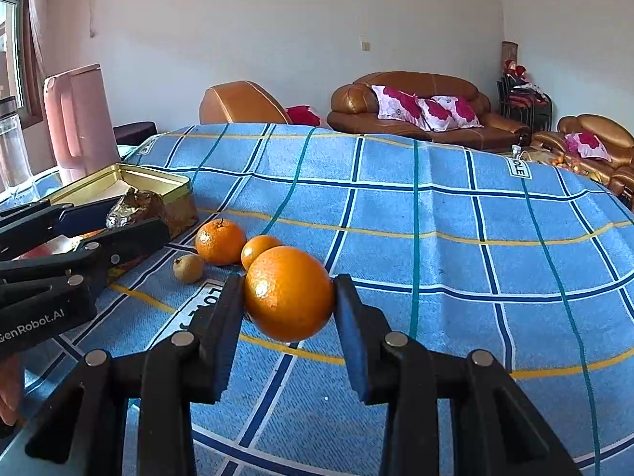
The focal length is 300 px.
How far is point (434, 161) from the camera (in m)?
0.345
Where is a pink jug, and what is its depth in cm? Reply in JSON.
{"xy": [76, 120], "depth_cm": 40.6}
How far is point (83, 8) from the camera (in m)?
1.639
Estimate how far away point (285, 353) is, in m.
0.178
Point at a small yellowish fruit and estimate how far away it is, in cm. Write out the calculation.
Location: (188, 268)
Opposite edges: (188, 254), (188, 284)
Size in pixels = 284 - 254 = 30 px
True size ≈ 2.5 cm
Distance = focal length · true size / size in pixels = 300 · 2.5 / 30 = 25.0 cm
